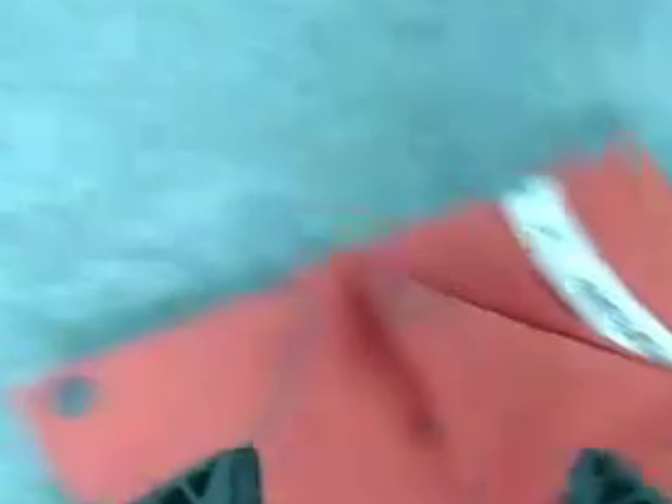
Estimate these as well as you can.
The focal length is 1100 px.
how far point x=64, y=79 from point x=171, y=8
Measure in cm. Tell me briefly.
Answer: Roughly 2.9 cm.
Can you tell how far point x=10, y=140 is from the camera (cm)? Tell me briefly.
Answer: Somewhere near 24.5 cm.
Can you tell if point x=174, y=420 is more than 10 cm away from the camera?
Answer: Yes
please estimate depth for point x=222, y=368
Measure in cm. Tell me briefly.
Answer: Close to 23.3 cm.
